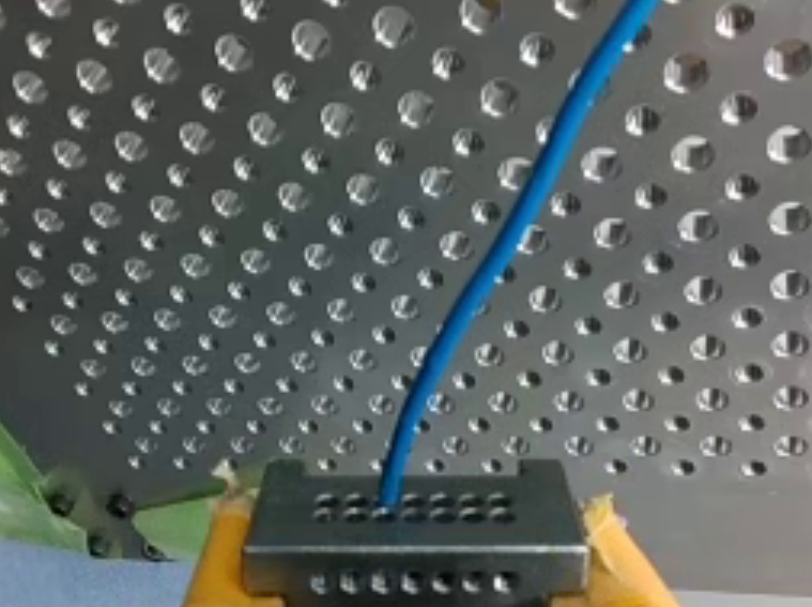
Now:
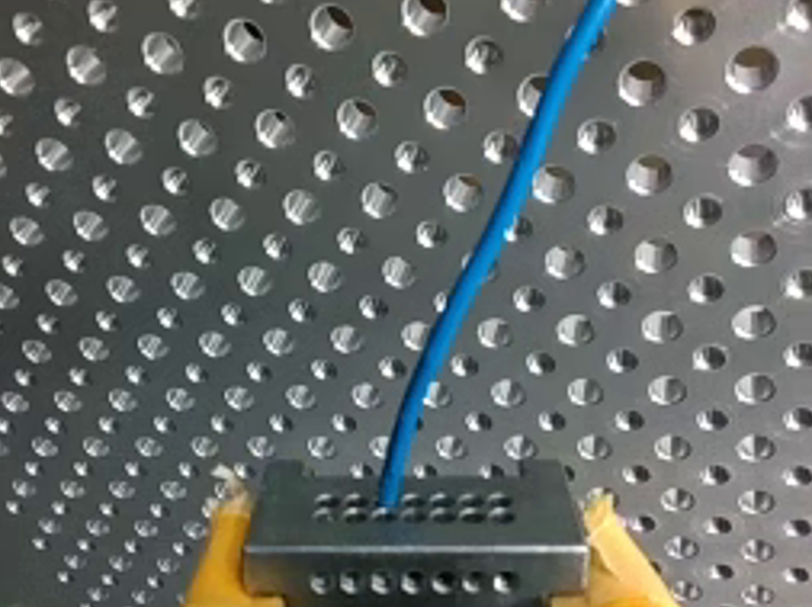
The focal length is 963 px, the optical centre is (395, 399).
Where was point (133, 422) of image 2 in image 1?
[177, 236]
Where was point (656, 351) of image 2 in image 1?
[778, 94]
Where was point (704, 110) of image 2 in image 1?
out of view
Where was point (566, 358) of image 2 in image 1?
[671, 111]
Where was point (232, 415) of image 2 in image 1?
[286, 219]
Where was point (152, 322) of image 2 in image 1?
[195, 107]
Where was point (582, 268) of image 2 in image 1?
out of view
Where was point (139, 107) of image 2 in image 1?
out of view
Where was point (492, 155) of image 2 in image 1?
out of view
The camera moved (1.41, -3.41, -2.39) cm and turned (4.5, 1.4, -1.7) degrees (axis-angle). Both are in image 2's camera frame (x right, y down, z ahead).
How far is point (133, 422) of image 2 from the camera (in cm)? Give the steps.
In image 1: (177, 236)
Lens distortion: small
Corrected for the turn = (177, 236) rotated by (-4.5, -1.4, 1.7) degrees = (158, 306)
Parallax in y = 306 − 422 = -116 px
Pixels from centre = 306 − 399 = -93 px
Depth = (focal length × move down − pixels from centre × move ahead) / parallax = (963 × (-3.41) − (-93) × (-2.39)) / (-116) = (-3283.83 − 222.27) / (-116) = -3506.1 / (-116) = 30.2 cm
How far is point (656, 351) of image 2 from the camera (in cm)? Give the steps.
In image 1: (778, 94)
Lens distortion: small
Corrected for the turn = (778, 94) rotated by (-4.5, -1.4, 1.7) degrees = (751, 188)
Parallax in y = 188 − 351 = -163 px
Pixels from centre = 188 − 399 = -211 px
Depth = (focal length × move down − pixels from centre × move ahead) / parallax = (963 × (-3.41) − (-211) × (-2.39)) / (-163) = (-3283.83 − 504.29) / (-163) = -3788.12 / (-163) = 23.2 cm
